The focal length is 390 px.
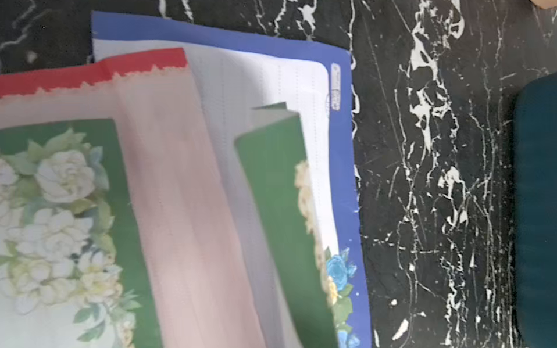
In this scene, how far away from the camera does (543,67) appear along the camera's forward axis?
0.33 meters

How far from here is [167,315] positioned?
0.523 feet

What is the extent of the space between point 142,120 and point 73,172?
2.8 cm

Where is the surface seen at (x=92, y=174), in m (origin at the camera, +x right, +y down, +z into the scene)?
(-0.061, 0.000, 0.152)

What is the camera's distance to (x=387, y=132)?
0.23 meters

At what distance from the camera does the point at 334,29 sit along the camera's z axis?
216 mm

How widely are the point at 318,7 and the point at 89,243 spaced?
0.15m

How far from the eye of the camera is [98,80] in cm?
16.1

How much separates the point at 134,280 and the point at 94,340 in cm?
2.1

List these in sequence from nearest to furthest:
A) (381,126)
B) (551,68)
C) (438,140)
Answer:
1. (381,126)
2. (438,140)
3. (551,68)

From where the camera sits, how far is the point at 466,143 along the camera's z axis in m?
0.27

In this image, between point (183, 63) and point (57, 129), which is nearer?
point (57, 129)

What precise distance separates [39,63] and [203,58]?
0.06 meters

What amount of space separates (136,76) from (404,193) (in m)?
0.15

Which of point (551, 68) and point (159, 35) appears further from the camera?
point (551, 68)

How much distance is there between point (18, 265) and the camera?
0.473 feet

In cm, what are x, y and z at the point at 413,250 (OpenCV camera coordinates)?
(8.5, 4.6, 23.5)

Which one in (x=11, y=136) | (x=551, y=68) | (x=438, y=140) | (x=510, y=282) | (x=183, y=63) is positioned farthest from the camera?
(x=551, y=68)

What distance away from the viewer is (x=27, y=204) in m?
0.14

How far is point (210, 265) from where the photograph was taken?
0.565 ft

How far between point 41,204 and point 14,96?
0.04 meters

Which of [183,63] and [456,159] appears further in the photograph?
[456,159]

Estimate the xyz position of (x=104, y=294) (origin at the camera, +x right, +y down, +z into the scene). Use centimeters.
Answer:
(-5.7, 3.9, 15.0)
